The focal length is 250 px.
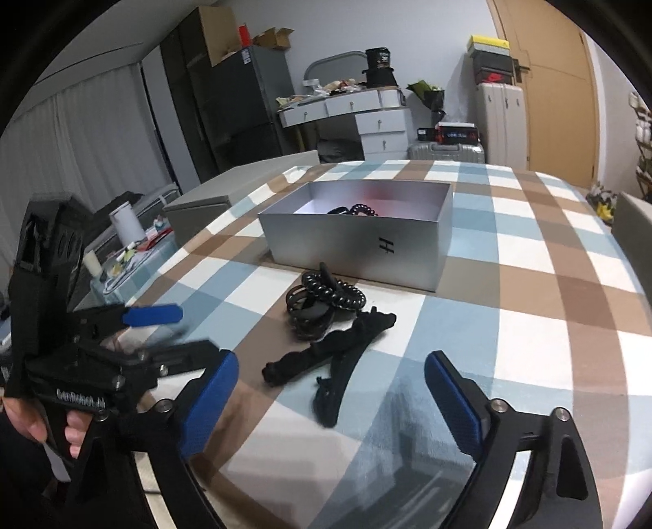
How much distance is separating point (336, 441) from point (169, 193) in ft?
6.284

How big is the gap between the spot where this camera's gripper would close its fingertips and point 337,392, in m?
0.031

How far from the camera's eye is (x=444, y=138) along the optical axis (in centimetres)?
115.2

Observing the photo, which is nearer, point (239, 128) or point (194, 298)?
point (194, 298)

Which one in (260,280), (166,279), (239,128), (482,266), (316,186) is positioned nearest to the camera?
(482,266)

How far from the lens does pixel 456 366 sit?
141 mm

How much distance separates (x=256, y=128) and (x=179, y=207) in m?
1.602

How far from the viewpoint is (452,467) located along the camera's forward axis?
3.65 inches

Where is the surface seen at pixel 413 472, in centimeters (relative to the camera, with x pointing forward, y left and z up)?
(9.7, -4.1, -9.8)

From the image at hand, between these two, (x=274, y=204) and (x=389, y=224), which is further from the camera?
(x=274, y=204)

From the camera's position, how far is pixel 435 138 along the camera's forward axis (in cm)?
123.4

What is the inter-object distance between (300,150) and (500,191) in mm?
2002

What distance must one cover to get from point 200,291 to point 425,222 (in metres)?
0.261

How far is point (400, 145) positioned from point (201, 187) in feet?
4.402

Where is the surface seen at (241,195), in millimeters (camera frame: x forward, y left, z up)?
(495, 198, 189)

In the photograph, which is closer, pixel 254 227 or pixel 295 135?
pixel 254 227

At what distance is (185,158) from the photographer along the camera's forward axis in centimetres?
233.5

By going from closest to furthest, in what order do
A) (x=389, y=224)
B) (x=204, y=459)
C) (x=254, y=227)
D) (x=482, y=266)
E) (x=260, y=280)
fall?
1. (x=204, y=459)
2. (x=389, y=224)
3. (x=482, y=266)
4. (x=260, y=280)
5. (x=254, y=227)

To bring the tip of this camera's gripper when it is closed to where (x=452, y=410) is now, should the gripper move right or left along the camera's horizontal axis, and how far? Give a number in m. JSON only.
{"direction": "right", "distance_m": 0.042}

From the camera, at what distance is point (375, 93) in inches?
50.77

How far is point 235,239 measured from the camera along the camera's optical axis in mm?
378

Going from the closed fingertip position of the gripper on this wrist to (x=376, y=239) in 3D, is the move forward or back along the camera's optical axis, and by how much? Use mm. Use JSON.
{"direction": "forward", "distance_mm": 66}

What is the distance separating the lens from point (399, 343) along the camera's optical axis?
167 millimetres

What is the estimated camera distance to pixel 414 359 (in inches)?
6.08

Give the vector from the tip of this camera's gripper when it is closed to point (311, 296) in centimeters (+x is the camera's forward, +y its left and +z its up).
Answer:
(5.0, 1.7, 2.7)

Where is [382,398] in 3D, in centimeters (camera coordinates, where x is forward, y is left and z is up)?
(13.8, -2.9, -7.0)

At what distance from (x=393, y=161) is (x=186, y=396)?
64.2 cm
